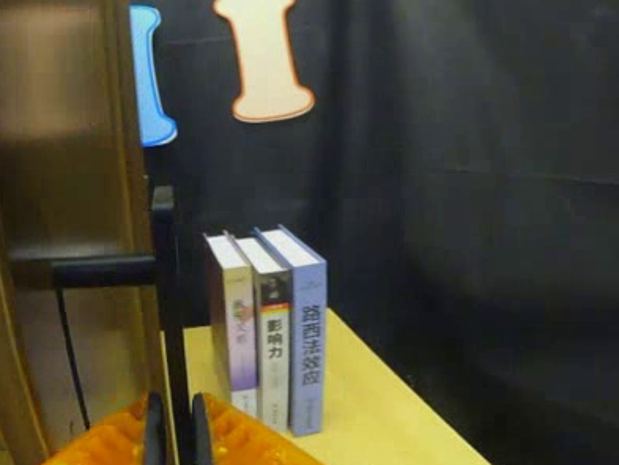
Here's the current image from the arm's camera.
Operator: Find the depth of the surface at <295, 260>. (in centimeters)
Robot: 59.7 cm
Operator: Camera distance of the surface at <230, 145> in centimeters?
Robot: 110.1 cm
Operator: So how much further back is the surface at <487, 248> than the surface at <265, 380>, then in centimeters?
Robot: 20.3 cm
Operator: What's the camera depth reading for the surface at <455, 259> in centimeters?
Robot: 88.7 cm
